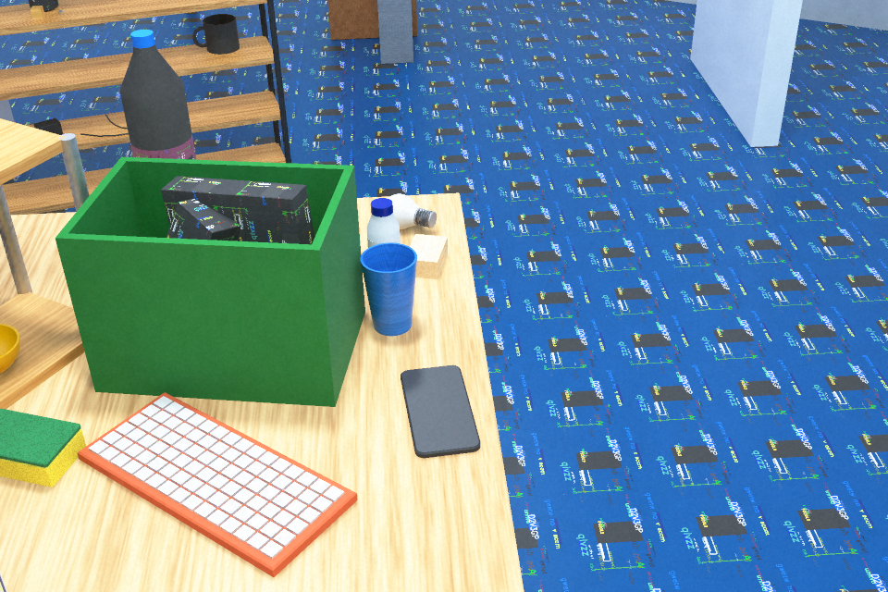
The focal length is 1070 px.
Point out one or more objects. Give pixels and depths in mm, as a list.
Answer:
- keyboard [219,482]: 1147 mm
- block [429,254]: 1500 mm

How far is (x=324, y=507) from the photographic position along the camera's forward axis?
1.112 m

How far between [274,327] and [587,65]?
274.6cm

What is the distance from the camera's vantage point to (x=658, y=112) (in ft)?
11.143

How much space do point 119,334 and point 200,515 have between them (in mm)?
264

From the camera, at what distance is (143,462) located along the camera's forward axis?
1.176m

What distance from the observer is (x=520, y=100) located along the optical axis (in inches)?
137.66

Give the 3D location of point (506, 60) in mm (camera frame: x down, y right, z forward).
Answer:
(-837, 222, 3786)

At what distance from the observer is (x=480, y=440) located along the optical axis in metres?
1.218

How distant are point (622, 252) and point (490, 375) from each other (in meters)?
0.602

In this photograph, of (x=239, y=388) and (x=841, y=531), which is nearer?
(x=239, y=388)

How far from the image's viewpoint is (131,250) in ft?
3.872

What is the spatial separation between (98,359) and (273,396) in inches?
8.43

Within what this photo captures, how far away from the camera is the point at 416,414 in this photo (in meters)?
1.246

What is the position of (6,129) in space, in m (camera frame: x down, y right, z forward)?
(-0.199, -0.524, 1.274)

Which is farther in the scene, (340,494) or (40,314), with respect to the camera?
(40,314)

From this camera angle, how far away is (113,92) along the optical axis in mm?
3625

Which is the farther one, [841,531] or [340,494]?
[841,531]
